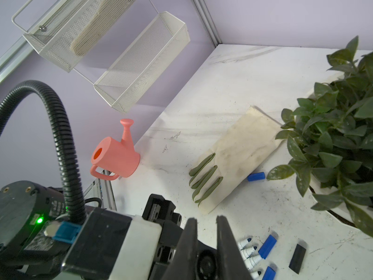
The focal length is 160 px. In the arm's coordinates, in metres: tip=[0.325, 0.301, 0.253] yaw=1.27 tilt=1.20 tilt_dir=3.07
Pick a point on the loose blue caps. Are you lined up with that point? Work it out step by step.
Loose blue caps: pixel (268, 246)
Going straight down, the gripper lands at: (275, 251)
Error right in the picture ≈ -0.008 m
Error up in the picture ≈ 0.006 m
Picture right, in the arm's axes = (cos(yaw), sin(yaw)) = (cos(1.27), sin(1.27)) = (0.296, 0.955)
Picture up, in the arm's axes = (-sin(yaw), cos(yaw)) = (-0.955, 0.296)
Move = error right × picture right + error up × picture up = -0.008 × (0.296, 0.955) + 0.006 × (-0.955, 0.296) = (-0.008, -0.006) m
Goal = tip + move = (0.325, 0.301) + (-0.008, -0.006) = (0.317, 0.295) m
Length of the move = √((-0.008)² + (-0.006)²) = 0.010 m
Lined up (within 0.02 m)? 0.010 < 0.02, so yes
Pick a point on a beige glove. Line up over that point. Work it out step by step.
Beige glove: pixel (239, 155)
Going straight down, the gripper lands at: (275, 251)
Error right in the picture ≈ -0.030 m
Error up in the picture ≈ 0.169 m
Picture right, in the arm's axes = (cos(yaw), sin(yaw)) = (cos(1.27), sin(1.27)) = (0.296, 0.955)
Picture up, in the arm's axes = (-sin(yaw), cos(yaw)) = (-0.955, 0.296)
Move = error right × picture right + error up × picture up = -0.030 × (0.296, 0.955) + 0.169 × (-0.955, 0.296) = (-0.170, 0.021) m
Goal = tip + move = (0.325, 0.301) + (-0.170, 0.021) = (0.155, 0.322) m
Length of the move = √((-0.170)² + 0.021²) = 0.171 m
Lined up before moving (within 0.02 m)? 0.171 ≥ 0.02, so no
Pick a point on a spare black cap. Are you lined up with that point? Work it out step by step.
Spare black cap: pixel (297, 258)
Going straight down, the gripper lands at: (275, 251)
Error right in the picture ≈ 0.030 m
Error up in the picture ≈ -0.010 m
Picture right, in the arm's axes = (cos(yaw), sin(yaw)) = (cos(1.27), sin(1.27)) = (0.296, 0.955)
Picture up, in the arm's axes = (-sin(yaw), cos(yaw)) = (-0.955, 0.296)
Move = error right × picture right + error up × picture up = 0.030 × (0.296, 0.955) + (-0.010) × (-0.955, 0.296) = (0.018, 0.026) m
Goal = tip + move = (0.325, 0.301) + (0.018, 0.026) = (0.343, 0.327) m
Length of the move = √(0.018² + 0.026²) = 0.032 m
Lined up (within 0.02 m)? 0.032 ≥ 0.02, so no
